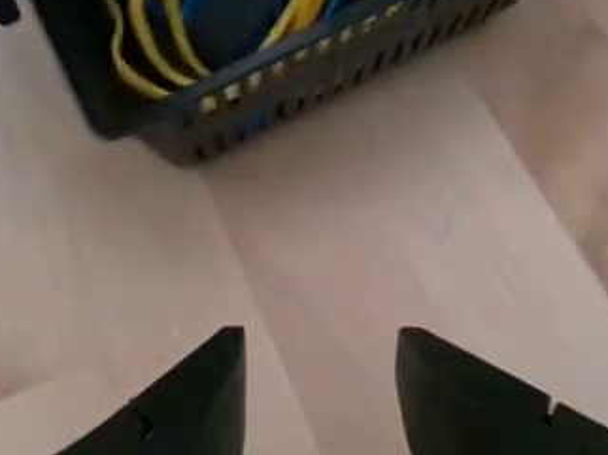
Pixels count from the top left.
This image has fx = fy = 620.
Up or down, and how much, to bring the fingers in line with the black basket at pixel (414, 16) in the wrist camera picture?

Up by 5.6 cm

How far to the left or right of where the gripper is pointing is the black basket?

Right by 2.9 cm

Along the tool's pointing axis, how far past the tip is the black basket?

8.6 cm

